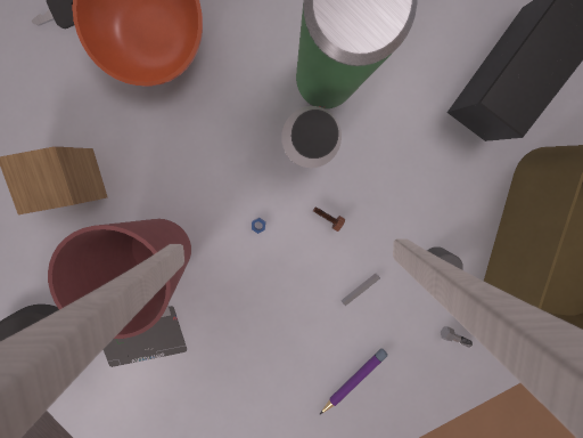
Depth ordering question: the bottle seen at x=311, y=137 in front of the spot at x=243, y=309 relative to the camera? (Y/N) -> Y
What's the distance from my viewpoint to the nut seen at x=259, y=220? I need it in inches. Roughly is fine. -> 11 inches
how far is the spot at x=237, y=110 from the nut seen at x=259, y=220 in real life
I need it in inches. Roughly is fine. -> 4 inches
Based on this photo, what's the distance between the cup seen at x=112, y=258 and the bowl seen at x=140, y=37? I need it in inches. Roughly is fine. -> 8 inches
